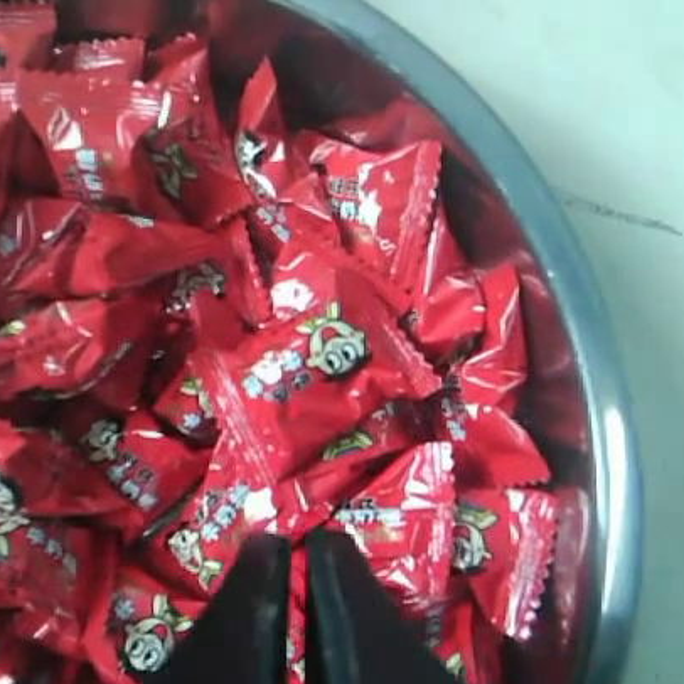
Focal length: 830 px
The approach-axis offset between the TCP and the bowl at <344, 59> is eight centimetres.
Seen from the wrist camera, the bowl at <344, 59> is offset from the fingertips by one centimetre to the right.
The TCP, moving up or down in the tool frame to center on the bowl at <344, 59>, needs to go seven centimetres up.
